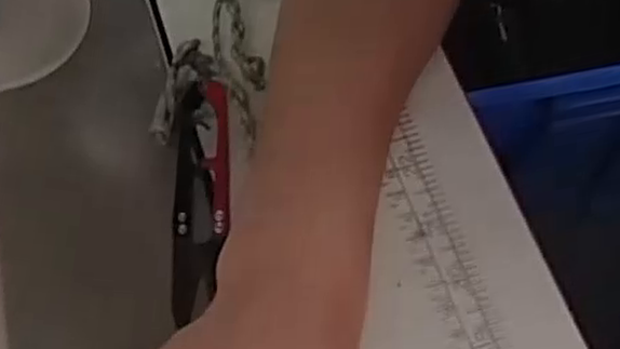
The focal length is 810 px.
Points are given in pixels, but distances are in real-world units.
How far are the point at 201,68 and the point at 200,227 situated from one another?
0.238ft

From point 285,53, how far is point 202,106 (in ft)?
0.156

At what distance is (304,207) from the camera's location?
0.289m

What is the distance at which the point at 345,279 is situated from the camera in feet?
0.894

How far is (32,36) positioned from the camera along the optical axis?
336 millimetres

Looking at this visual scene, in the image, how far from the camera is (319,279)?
0.271 metres

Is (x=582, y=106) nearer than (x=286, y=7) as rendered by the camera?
No

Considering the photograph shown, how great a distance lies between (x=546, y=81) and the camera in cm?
76.7

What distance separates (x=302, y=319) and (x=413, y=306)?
0.068 metres

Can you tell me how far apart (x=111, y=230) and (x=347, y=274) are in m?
0.226

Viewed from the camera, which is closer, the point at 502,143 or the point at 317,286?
the point at 317,286

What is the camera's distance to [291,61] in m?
0.321

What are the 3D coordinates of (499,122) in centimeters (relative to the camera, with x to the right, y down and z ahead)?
(18.0, -4.9, 78.1)

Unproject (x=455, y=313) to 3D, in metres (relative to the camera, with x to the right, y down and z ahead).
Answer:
(0.056, 0.053, 0.316)

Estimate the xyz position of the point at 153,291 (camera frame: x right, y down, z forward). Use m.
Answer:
(-0.094, 0.070, 0.488)

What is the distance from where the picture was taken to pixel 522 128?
31.32 inches

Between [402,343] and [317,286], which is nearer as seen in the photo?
[317,286]

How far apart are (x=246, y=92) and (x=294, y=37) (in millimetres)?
38

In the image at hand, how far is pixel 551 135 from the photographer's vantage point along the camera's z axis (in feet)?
2.684

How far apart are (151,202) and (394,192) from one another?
183mm

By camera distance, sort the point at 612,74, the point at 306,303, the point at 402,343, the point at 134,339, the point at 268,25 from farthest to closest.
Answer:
the point at 612,74 > the point at 134,339 > the point at 268,25 > the point at 402,343 > the point at 306,303

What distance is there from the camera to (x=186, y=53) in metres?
0.347

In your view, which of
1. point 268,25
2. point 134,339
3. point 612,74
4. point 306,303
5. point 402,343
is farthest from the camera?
point 612,74
